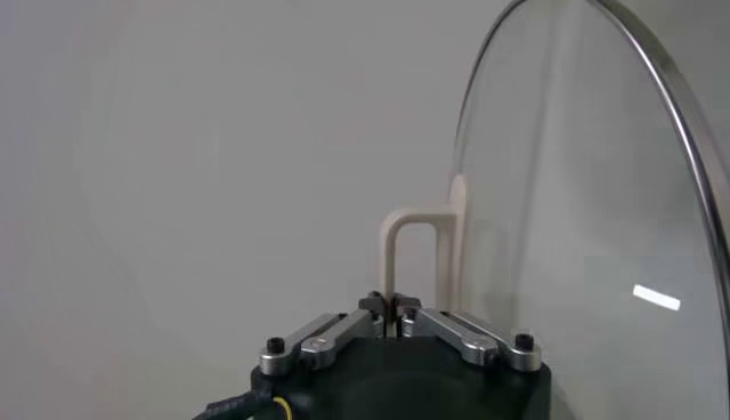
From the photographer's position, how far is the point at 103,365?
628mm

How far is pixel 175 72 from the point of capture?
52.1 centimetres

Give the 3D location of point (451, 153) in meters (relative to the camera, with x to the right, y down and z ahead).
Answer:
(0.118, -0.086, 0.537)

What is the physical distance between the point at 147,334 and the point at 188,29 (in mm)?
480

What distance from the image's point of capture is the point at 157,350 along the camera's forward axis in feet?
2.027

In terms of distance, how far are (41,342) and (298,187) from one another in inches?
20.25

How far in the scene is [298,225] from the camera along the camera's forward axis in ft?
1.877

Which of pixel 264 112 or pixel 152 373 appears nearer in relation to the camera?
pixel 264 112

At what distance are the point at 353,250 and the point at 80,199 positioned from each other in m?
0.424

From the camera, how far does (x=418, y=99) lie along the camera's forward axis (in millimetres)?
526

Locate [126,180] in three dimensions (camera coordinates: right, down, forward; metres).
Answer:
(-0.367, -0.049, 0.561)

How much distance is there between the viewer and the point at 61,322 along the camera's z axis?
0.614m

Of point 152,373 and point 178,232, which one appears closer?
point 178,232

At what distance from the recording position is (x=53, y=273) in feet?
1.952

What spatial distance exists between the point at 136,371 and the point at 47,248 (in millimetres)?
245

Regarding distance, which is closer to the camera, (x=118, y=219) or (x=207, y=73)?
(x=207, y=73)

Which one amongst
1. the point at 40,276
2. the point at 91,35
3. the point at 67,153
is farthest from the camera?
the point at 40,276

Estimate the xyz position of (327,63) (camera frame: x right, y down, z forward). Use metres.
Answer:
(-0.057, -0.209, 0.521)

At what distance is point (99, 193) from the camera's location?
565mm

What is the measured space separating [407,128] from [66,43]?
19.25 inches

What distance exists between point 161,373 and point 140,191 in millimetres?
309

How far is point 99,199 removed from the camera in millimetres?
567

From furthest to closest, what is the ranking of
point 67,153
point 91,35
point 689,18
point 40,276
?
point 40,276 > point 67,153 > point 91,35 > point 689,18
